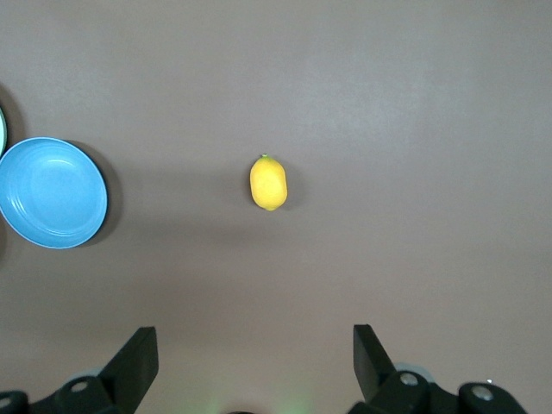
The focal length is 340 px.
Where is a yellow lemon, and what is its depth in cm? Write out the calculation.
Location: (267, 177)
Opposite edges: (264, 154), (271, 211)
Apparent size = √((271 - 264)² + (211 - 154)²) = 57 px
Actual size ≈ 9.3 cm
Depth = focal length × actual size / apparent size = 340 × 9.3 / 57 = 55.5 cm
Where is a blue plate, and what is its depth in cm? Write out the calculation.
Location: (53, 185)
Opposite edges: (53, 138), (53, 247)
Apparent size = 247 - 138 = 109 px
Actual size ≈ 19.6 cm
Depth = focal length × actual size / apparent size = 340 × 19.6 / 109 = 61.1 cm
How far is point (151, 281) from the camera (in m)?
0.633
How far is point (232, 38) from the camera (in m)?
0.540
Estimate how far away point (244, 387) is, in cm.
67.6
